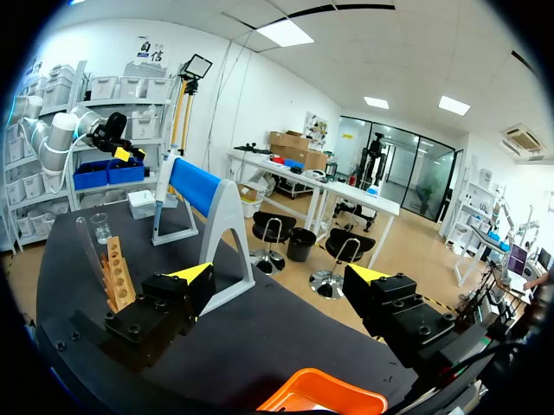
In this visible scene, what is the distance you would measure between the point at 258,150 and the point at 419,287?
106.72 inches

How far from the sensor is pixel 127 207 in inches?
23.12

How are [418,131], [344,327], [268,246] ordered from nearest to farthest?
1. [344,327]
2. [268,246]
3. [418,131]

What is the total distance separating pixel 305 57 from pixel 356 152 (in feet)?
12.359

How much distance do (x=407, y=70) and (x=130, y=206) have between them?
331.3 cm

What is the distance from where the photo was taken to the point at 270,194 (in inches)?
131.10

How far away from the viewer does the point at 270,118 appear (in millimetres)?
3302

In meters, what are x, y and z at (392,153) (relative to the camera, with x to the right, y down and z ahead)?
(3.372, -1.459, 4.633)

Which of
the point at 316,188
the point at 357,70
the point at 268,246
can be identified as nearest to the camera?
the point at 268,246

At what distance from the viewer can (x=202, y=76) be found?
1.415 metres

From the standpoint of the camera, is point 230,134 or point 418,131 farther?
point 418,131

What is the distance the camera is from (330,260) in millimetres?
1852

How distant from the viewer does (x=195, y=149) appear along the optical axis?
7.861 ft

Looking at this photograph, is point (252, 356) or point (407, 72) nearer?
point (252, 356)

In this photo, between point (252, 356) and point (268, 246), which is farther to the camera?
point (268, 246)

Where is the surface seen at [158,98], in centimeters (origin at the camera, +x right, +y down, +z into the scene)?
(-123.3, -105.0, 131.7)

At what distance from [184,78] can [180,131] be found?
891mm

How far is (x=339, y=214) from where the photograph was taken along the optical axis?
10.677 ft

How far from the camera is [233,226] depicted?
298 mm

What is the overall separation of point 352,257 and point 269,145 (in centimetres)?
295.6

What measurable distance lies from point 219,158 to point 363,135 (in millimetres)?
4577

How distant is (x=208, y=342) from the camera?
24.1 centimetres

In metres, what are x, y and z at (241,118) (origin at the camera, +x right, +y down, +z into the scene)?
(-0.672, -1.406, 2.824)
